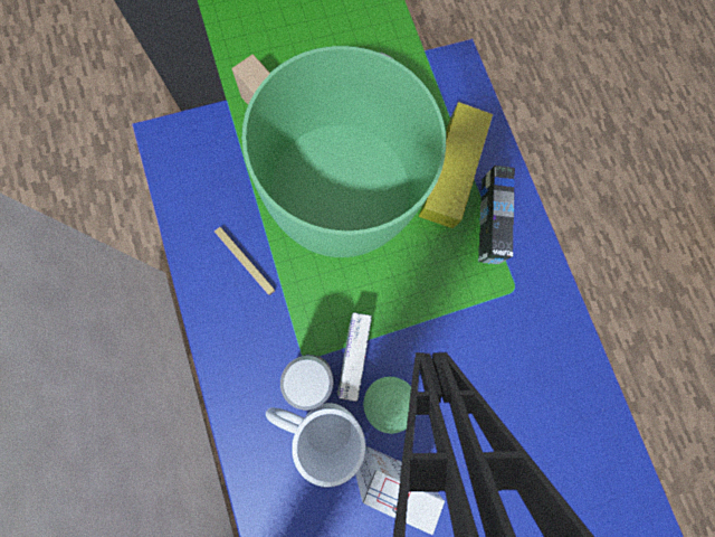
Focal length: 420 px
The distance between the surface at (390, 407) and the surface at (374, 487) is 8.9 cm.
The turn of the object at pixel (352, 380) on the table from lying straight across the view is 80°.
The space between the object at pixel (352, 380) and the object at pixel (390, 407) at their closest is 1.1 cm.
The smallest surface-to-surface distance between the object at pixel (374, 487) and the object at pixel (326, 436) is 1.3 cm.
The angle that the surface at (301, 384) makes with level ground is 0°.
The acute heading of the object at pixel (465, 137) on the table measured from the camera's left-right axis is 71°.
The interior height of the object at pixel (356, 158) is 14.8 cm.
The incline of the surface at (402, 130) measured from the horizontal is 85°.
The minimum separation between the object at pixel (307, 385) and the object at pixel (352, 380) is 1.2 cm.
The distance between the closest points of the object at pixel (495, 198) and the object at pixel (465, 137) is 1.9 cm.
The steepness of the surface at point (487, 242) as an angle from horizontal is 88°.
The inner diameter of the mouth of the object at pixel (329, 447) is 6.8 cm.
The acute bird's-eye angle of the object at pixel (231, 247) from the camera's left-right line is 48°.
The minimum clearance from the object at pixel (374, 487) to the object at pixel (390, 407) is 2.8 cm.
